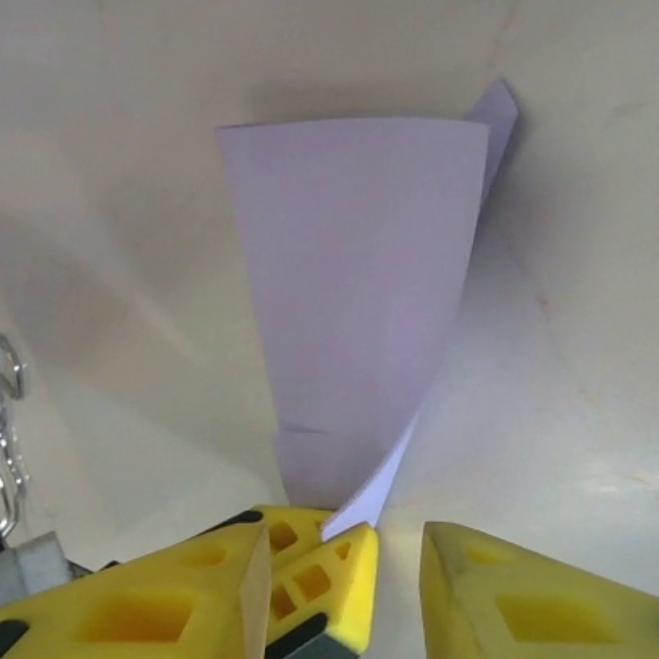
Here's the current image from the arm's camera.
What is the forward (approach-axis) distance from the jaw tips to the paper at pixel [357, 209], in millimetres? 101 millimetres.
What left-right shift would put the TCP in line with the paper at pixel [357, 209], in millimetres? 3 millimetres to the right.
